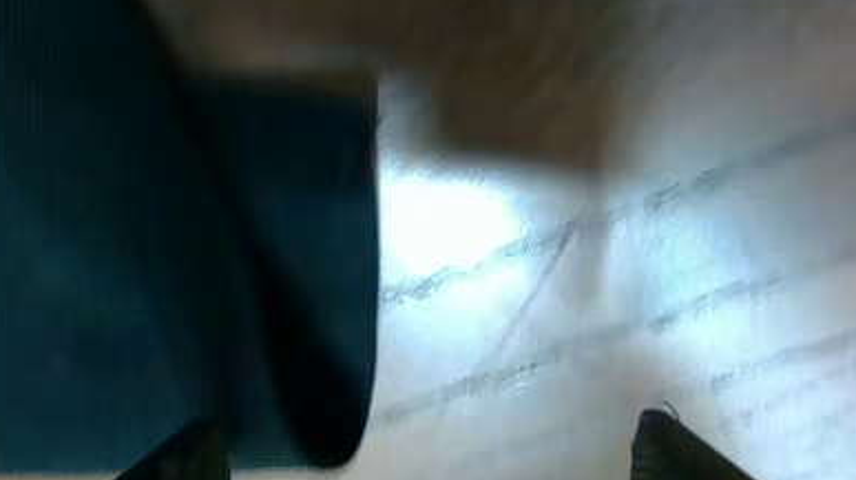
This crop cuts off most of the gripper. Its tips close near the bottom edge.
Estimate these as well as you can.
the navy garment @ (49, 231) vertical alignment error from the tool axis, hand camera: 2 centimeters up.
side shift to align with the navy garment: 6 centimeters left.
